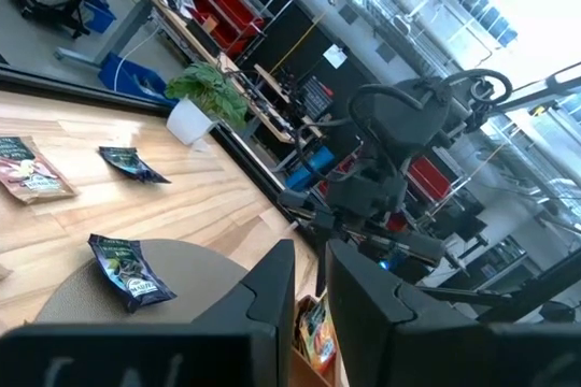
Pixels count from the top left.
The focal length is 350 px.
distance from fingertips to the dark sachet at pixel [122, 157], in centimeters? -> 38.6
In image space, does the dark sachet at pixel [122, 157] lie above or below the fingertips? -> above
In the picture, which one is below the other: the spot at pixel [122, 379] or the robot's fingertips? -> the spot at pixel [122, 379]
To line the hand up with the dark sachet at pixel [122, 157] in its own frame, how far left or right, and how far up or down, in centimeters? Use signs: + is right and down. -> (-20.6, 4.5)
